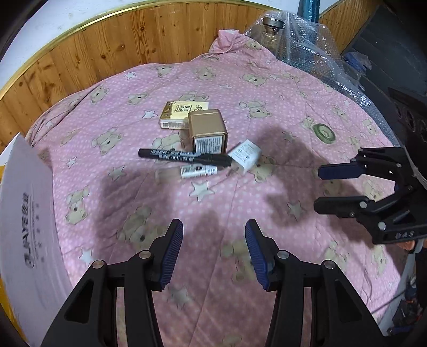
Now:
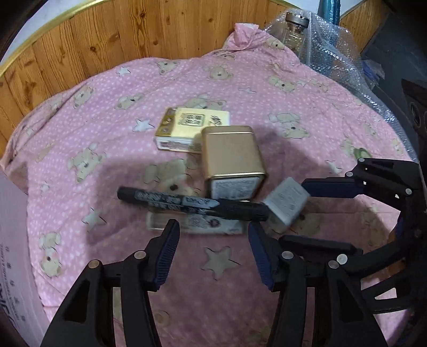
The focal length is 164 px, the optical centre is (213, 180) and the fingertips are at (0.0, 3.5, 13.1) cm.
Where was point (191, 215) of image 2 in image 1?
[184, 164]
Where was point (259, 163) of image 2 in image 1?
[222, 127]
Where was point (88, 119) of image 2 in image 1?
[105, 112]
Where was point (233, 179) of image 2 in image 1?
[207, 137]
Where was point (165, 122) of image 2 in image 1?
[165, 111]
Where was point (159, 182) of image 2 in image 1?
[163, 147]
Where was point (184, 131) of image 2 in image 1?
[178, 116]
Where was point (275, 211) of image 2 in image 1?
[236, 160]
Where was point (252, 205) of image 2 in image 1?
[221, 154]
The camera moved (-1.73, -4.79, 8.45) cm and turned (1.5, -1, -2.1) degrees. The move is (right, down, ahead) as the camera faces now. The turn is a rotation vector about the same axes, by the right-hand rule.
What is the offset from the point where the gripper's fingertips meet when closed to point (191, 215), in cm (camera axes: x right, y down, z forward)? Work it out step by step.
In image 1: (184, 164)
Lens distortion: small
With the camera's turn undone = (184, 164) rotated by (-1.5, 1, 2.1) degrees = (188, 167)
Disparity in y = 167 − 215 = -48 px
Pixels from centre = 167 − 180 = -13 px
Depth = (focal length × move down − pixels from centre × move ahead) ÷ disparity = (164 × (-4.79) − (-13) × 8.45) ÷ (-48) = (-785.56 − (-109.85)) ÷ (-48) = -675.71 ÷ (-48) = 14.1 cm
Right of the camera = (x − centre x) × depth ÷ focal length = (191 − 213) × 14.1 ÷ 164 = -1.9 cm
Down from the camera = (y − centre y) × depth ÷ focal length = (215 − 180) × 14.1 ÷ 164 = 3.0 cm
From the fingertips = (right, down, depth) − fingertips = (-1.9, 3.0, 14.1) − (0.0, 3.5, 13.1) = (-1.9, -0.5, 1.0) cm
Between the fingers? maybe
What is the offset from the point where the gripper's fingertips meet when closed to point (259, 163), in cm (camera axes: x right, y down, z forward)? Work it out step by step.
In image 1: (222, 127)
Lens distortion: small
With the camera's turn undone = (222, 127) rotated by (-1.5, 1, 2.1) degrees = (227, 132)
Disparity in x = 227 − 259 = -32 px
Pixels from centre = 227 − 213 = 14 px
Depth = (focal length × move right − pixels from centre × move ahead) ÷ disparity = (164 × (-1.73) − 14 × 8.45) ÷ (-32) = (-283.72 − 118.3) ÷ (-32) = -402.02 ÷ (-32) = 12.6 cm
Right of the camera = (x − centre x) × depth ÷ focal length = (259 − 213) × 12.6 ÷ 164 = 3.5 cm
Down from the camera = (y − centre y) × depth ÷ focal length = (163 − 180) × 12.6 ÷ 164 = -1.3 cm
From the fingertips = (right, down, depth) − fingertips = (3.5, -1.3, 12.6) − (0.0, 3.5, 13.1) = (3.5, -4.8, -0.5) cm
Between the fingers? no
